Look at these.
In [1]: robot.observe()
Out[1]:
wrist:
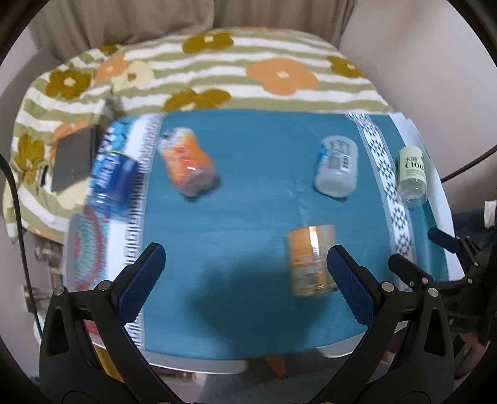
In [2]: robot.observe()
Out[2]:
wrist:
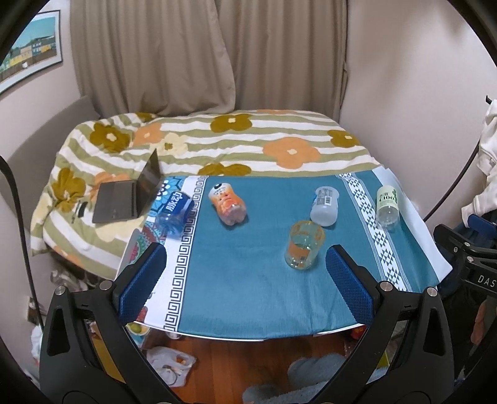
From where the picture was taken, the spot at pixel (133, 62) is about 101.1 centimetres away.
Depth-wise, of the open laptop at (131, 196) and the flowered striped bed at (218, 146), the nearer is the open laptop.
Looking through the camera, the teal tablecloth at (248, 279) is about 32.0 centimetres away.
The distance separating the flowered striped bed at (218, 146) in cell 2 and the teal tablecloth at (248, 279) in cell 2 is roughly 79.0 centimetres.
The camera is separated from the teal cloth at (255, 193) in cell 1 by 27.2 centimetres.
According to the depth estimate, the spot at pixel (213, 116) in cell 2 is 124.3 centimetres from the camera.
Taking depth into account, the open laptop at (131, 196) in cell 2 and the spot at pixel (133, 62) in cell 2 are 108.2 centimetres apart.
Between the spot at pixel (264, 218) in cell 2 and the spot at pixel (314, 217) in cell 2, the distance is 11.0 centimetres.
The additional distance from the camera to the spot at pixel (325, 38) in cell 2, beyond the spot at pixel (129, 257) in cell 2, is 72.2 centimetres.
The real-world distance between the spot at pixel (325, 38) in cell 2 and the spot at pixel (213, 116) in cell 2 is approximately 107.7 centimetres.
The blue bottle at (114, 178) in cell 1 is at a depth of 20.9 centimetres.
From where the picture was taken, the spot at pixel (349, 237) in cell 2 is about 37.2 centimetres away.
